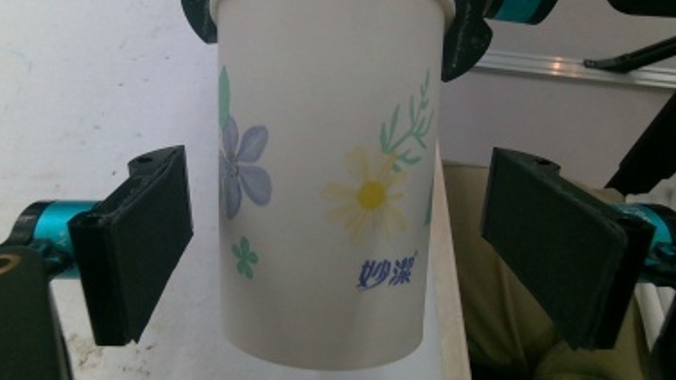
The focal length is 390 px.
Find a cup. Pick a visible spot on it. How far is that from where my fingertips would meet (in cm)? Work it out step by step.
Where the fingertips would meet: at (334, 190), depth ≈ 11.4 cm
Cup: at (334, 18), depth ≈ 6.6 cm
Ahead = object depth - fingertip depth = 6.6 - 11.4 = -4.8 cm
Right of the fingertips ≈ -0.4 cm
Down from the fingertips ≈ -3.2 cm
Total distance = √(ahead² + right² + down²) = √((-4.8)² + (-0.4)² + (-3.2)²) = 5.8 cm
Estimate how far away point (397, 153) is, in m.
0.073
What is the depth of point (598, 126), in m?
1.076
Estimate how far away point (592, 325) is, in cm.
7.2
